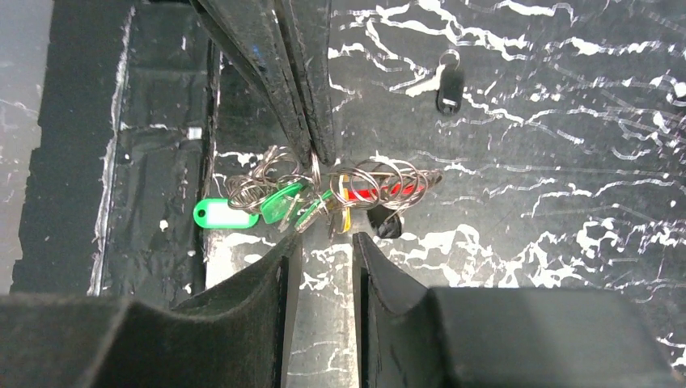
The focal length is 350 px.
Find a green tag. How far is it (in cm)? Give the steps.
Position in the image: (215, 216)
Edge pixels: (226, 199), (226, 228)
Apparent size = 228 − 199 = 29 px
True size ≈ 2.2 cm
Depth = focal length × true size ÷ apparent size = 350 × 2.2 ÷ 29 = 26.6 cm
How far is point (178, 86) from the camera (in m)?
0.280
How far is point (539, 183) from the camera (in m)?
0.307
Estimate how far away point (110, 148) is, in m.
0.261
